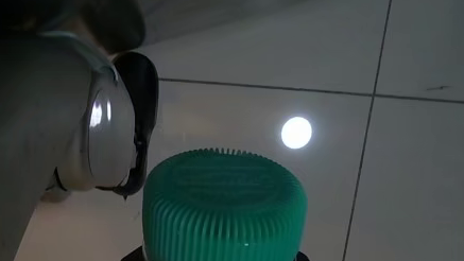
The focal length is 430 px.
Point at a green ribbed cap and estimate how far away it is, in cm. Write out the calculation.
Location: (225, 212)
Edges: (142, 219), (301, 231)
Size in pixels = √((301 − 142)² + (231 − 219)²) = 159 px
Actual size ≈ 2.7 cm
Depth = focal length × actual size / size in pixels = 430 × 2.7 / 159 = 7.3 cm
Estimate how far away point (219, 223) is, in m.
0.07
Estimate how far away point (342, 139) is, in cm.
59.9
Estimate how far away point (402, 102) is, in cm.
58.9
